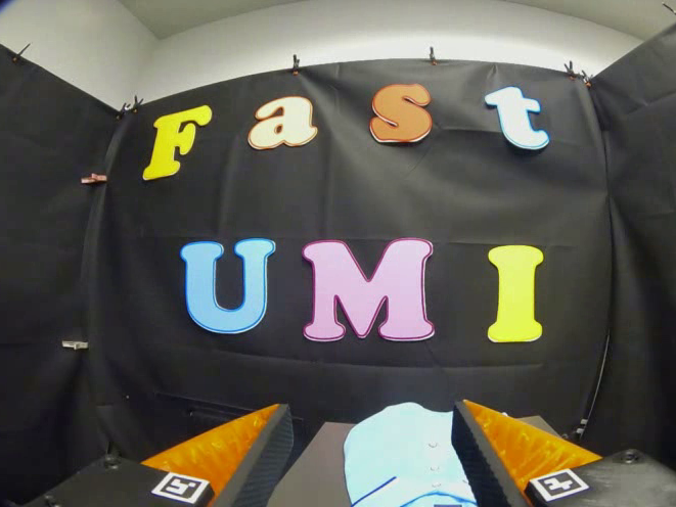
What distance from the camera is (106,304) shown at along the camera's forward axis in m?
1.036

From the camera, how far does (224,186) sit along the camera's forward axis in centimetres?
103.0

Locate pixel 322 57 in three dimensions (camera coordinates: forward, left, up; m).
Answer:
(1.149, 0.089, 0.916)

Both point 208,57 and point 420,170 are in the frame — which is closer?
point 420,170

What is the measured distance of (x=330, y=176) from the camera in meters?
0.975

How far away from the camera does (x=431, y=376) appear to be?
0.822m

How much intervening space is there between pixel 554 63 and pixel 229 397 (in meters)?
1.886

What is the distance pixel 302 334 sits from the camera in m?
0.907

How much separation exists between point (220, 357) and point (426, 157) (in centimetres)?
92.5

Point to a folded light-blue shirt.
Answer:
[400, 472]

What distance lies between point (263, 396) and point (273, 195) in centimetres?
68.4

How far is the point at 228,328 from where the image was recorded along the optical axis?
945 mm

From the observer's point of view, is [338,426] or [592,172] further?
[592,172]

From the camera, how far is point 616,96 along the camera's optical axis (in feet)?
2.484

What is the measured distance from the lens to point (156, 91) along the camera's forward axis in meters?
1.299

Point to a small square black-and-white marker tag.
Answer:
(181, 487)

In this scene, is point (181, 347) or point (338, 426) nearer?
point (338, 426)

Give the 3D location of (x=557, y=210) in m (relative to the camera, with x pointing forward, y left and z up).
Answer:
(0.839, -0.649, 0.158)

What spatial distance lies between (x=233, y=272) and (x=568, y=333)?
1010mm
